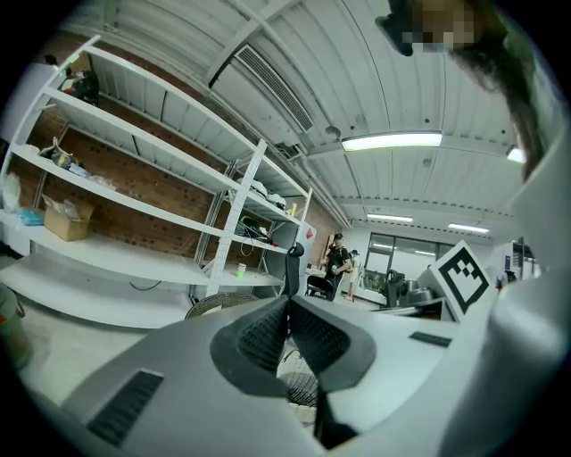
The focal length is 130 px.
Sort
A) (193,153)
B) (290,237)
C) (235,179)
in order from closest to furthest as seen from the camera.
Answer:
(193,153), (235,179), (290,237)

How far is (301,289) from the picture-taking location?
2181 millimetres

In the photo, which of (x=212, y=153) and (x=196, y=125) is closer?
(x=196, y=125)

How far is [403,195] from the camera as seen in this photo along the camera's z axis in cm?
249.1

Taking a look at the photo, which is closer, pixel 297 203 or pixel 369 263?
pixel 297 203

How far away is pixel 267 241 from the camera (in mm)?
1454

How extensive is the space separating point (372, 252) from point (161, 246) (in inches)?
230.77

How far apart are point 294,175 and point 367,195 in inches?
79.28

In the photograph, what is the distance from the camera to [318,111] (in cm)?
145.6

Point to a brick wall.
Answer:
[156, 230]

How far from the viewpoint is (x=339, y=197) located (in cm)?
375.7

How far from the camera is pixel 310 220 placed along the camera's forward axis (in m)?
3.356

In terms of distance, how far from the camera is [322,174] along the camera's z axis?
2927mm

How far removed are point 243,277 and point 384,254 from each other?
512.2 cm

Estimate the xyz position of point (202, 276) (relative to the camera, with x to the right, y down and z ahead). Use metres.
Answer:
(-0.711, 0.390, 1.016)

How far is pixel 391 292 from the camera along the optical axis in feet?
4.027

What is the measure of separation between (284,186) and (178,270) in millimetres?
1580

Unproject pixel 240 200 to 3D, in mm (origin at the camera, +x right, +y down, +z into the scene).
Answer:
(-400, -269, 1136)
